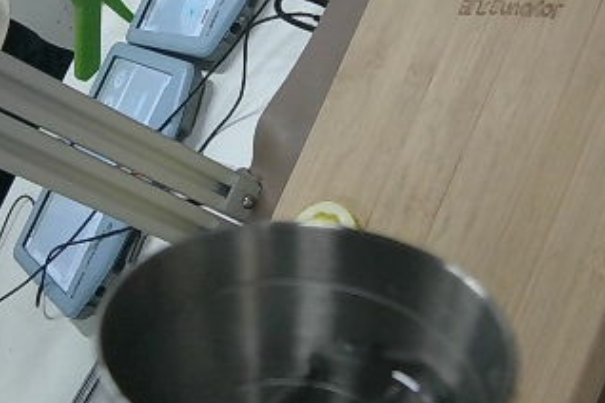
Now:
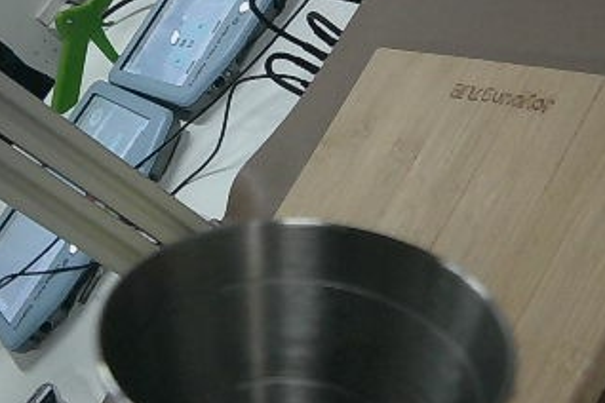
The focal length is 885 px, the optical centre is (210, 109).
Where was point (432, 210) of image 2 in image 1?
[454, 131]
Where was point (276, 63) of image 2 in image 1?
[286, 2]
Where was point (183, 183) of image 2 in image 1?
[212, 134]
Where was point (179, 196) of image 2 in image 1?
[208, 151]
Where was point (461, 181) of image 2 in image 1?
[479, 98]
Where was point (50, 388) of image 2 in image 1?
hidden
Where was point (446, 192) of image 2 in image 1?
[465, 112]
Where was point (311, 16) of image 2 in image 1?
out of view
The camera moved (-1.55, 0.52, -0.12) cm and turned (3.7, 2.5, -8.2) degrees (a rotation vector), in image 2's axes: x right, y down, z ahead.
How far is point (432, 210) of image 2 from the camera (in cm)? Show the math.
Match in image 1: (454, 131)
Lens distortion: small
Without the rotation = (454, 131) rotated by (-3.7, -2.5, 8.2) degrees = (404, 219)
Shift in x = 404 − 432 = -28 px
Pixels from centre = 404 − 210 = 194 px
Depth = (focal length × move right − pixels from centre × move ahead) / shift = (885 × (-1.55) − 194 × (-0.12)) / (-28) = (-1371.75 − (-23.28)) / (-28) = -1348.47 / (-28) = 48.2 cm
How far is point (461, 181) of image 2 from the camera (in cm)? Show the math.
Match in image 1: (479, 98)
Lens distortion: small
Without the rotation = (479, 98) rotated by (-3.7, -2.5, 8.2) degrees = (433, 190)
Shift in x = 433 − 461 = -28 px
Pixels from centre = 433 − 210 = 223 px
Depth = (focal length × move right − pixels from centre × move ahead) / shift = (885 × (-1.55) − 223 × (-0.12)) / (-28) = (-1371.75 − (-26.76)) / (-28) = -1344.99 / (-28) = 48.0 cm
